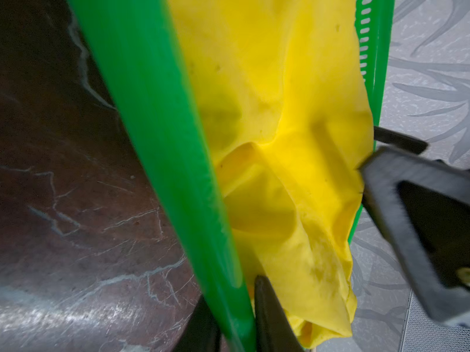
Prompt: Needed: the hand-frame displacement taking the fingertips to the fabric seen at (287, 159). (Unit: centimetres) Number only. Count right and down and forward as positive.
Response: +3.9, -2.9, +8.0

